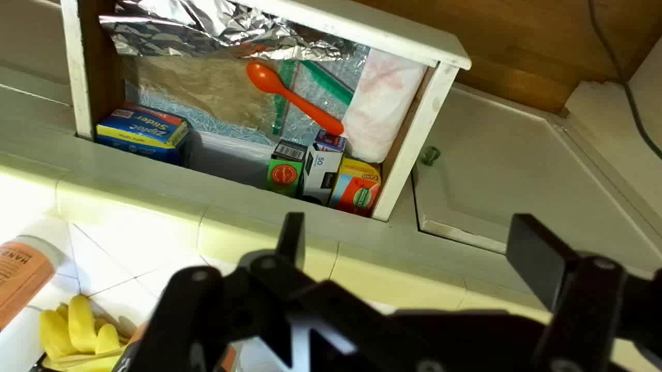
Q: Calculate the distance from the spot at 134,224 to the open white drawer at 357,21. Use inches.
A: 12.8 in
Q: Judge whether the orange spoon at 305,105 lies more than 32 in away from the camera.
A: Nope
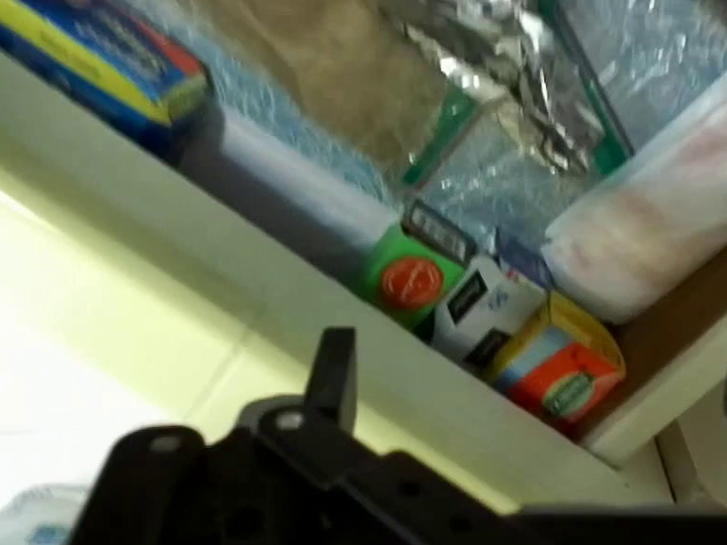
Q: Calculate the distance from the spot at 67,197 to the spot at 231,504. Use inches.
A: 7.2 in
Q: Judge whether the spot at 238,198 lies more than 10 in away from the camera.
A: Yep
